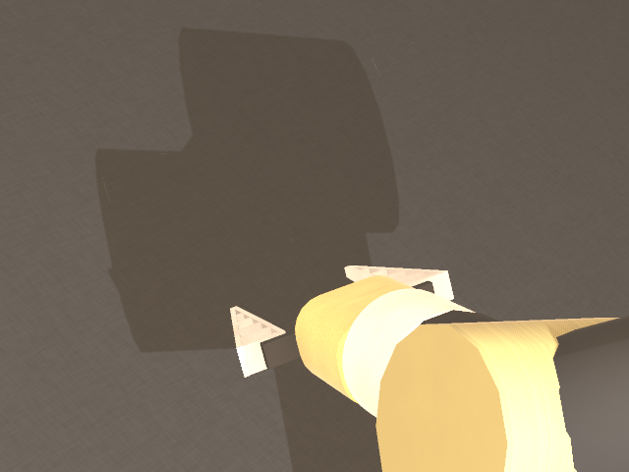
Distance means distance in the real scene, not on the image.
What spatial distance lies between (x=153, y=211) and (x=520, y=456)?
548 mm

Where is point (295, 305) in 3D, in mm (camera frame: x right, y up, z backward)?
(-14, -49, -1018)

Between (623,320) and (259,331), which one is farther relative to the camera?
(259,331)

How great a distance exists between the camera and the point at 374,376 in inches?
25.38

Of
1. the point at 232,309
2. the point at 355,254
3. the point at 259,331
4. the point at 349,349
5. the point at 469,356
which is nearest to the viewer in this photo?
the point at 469,356

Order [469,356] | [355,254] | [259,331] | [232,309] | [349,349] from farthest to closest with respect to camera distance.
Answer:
[355,254], [232,309], [259,331], [349,349], [469,356]

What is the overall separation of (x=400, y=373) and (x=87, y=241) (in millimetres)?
450

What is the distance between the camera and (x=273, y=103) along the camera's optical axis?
3.833 ft

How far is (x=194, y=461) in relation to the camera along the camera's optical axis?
0.889 meters

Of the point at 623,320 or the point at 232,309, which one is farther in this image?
the point at 232,309

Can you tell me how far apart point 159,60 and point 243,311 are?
39.4cm

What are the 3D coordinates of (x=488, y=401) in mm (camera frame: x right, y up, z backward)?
(64, -61, -527)

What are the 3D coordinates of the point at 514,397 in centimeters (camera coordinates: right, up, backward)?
(7.3, -5.9, -52.5)

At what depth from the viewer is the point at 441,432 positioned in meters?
0.553

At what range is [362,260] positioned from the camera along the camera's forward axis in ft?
3.543

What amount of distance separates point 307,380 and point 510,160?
36.3cm

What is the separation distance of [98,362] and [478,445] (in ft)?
1.406

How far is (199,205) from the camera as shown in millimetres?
1050

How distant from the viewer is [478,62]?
52.53 inches

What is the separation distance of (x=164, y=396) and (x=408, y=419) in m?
0.369

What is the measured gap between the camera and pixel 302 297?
1027 millimetres

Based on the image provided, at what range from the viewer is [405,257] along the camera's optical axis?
3.616 ft
